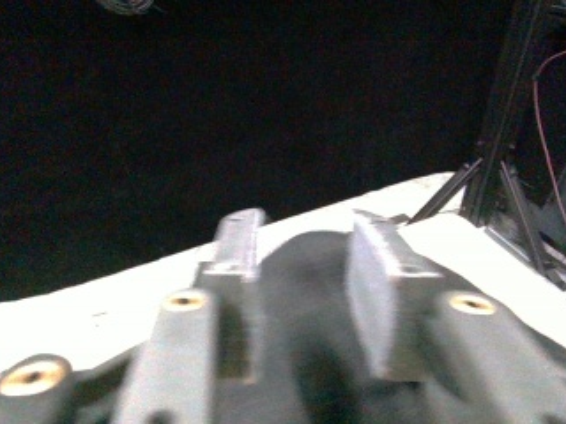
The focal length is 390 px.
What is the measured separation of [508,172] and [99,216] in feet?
4.275

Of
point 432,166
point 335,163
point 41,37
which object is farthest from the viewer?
point 432,166

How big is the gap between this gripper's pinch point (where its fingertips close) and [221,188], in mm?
1064

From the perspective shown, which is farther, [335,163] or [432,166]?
[432,166]

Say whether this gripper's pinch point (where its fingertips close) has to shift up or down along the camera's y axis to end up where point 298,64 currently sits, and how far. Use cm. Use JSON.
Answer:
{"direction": "up", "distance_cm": 39.7}

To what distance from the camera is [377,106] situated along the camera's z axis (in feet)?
3.834

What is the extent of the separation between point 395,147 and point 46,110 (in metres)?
1.013

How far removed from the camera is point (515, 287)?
45.4 cm

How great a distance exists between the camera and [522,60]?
1.098 m

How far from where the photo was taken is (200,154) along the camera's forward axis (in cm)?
107.0

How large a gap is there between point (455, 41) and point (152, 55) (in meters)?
0.842

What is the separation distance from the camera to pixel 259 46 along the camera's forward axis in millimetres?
953

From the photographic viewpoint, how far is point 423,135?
50.80 inches

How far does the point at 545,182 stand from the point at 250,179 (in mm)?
949

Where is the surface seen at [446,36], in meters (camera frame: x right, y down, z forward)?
(0.462, -0.498, 1.102)

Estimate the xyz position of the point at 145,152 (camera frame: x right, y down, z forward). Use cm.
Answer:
(-36.8, -15.9, 101.4)

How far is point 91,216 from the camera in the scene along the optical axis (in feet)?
3.498

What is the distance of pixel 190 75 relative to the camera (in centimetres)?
93.7

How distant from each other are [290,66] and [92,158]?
0.569 metres

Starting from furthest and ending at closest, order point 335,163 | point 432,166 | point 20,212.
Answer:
point 432,166 → point 335,163 → point 20,212

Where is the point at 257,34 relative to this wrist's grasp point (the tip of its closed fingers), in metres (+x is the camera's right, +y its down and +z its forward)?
(-0.067, -0.442, 0.820)

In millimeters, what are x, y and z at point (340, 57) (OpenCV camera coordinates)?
(154, -417, 1040)

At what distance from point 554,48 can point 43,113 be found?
1.348 m

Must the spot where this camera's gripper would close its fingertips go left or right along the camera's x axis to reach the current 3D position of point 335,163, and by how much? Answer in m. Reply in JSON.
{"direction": "right", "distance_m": 0.163}

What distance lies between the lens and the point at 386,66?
1100 mm

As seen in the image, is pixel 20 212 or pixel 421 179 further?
pixel 421 179

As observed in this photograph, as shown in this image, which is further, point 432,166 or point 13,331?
point 432,166
